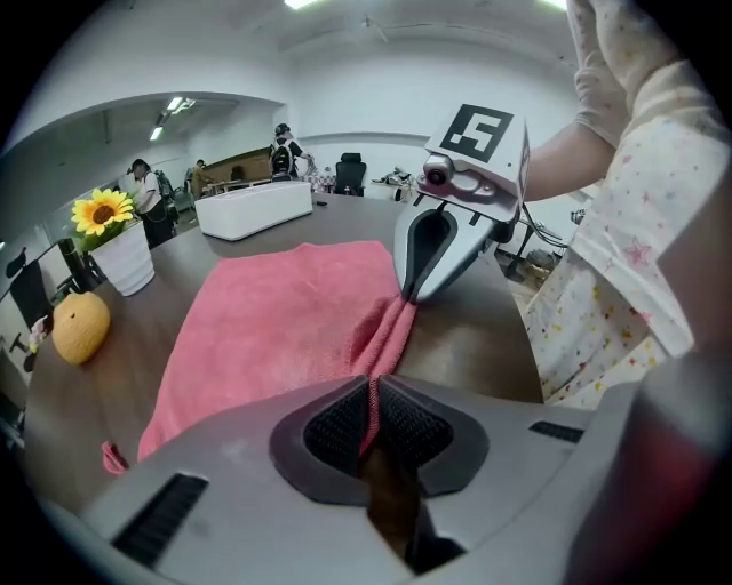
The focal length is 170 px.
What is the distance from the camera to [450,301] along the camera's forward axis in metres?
0.193

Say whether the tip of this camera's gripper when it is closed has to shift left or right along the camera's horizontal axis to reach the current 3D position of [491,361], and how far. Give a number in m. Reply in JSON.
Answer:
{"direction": "right", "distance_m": 0.100}

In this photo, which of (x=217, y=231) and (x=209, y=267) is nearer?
(x=209, y=267)

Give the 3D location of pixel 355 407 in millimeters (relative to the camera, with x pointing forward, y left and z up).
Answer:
(89, 9, -67)

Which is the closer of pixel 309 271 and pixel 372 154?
pixel 309 271

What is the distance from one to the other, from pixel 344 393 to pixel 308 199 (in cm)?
48.9

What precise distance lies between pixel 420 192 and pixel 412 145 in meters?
2.799

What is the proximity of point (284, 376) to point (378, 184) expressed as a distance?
7.681ft

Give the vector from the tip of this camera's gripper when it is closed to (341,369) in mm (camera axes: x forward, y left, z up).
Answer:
(14, 30, -6)

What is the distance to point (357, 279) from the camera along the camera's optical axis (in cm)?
20.8

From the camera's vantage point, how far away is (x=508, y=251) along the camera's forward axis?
2.312 metres

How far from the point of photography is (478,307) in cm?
18.7

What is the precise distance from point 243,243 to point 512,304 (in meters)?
0.461

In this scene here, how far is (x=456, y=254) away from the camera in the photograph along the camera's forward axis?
0.139 m

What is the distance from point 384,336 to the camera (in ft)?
0.462

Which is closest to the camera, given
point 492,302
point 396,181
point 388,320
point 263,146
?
point 388,320

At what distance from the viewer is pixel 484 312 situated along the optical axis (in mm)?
181

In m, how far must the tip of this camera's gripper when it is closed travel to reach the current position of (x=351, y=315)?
0.064

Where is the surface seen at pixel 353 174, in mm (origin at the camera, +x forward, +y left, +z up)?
(2417, 258, 1872)

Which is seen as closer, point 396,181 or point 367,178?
point 396,181

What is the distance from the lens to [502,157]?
0.089 metres

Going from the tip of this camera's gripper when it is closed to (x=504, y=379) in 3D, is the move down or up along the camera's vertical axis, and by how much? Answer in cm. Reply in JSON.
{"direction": "down", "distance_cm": 2.1}

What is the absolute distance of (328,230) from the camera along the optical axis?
0.348 meters

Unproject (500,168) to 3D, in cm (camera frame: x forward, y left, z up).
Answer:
(9.3, -9.6, 9.2)

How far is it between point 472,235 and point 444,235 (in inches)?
1.89

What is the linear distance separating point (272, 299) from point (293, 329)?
0.052 m

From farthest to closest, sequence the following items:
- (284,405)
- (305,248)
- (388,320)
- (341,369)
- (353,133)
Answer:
1. (353,133)
2. (305,248)
3. (388,320)
4. (341,369)
5. (284,405)
